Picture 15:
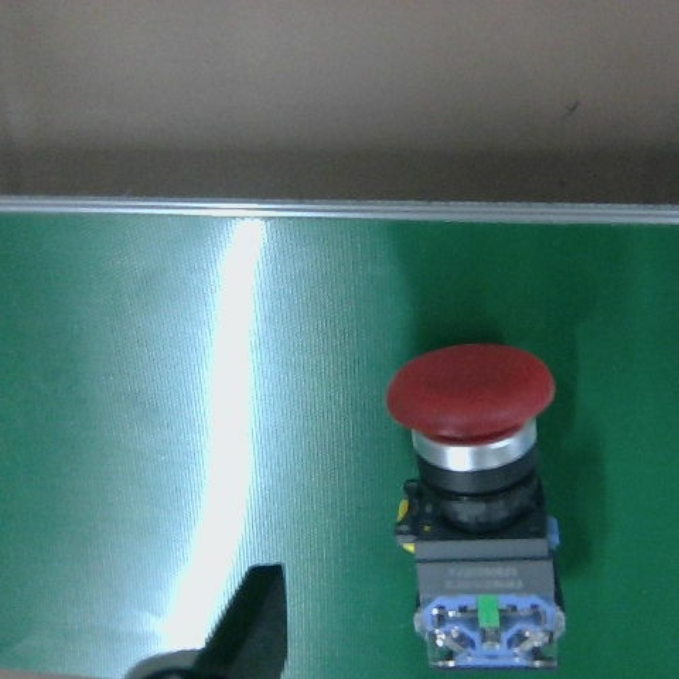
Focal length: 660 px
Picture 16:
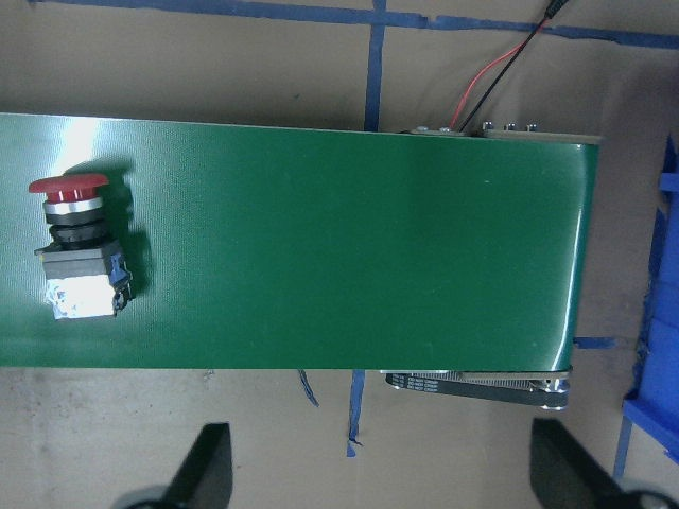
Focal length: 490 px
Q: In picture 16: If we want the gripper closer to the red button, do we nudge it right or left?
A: left
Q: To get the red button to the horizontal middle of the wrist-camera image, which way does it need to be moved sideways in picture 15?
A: left
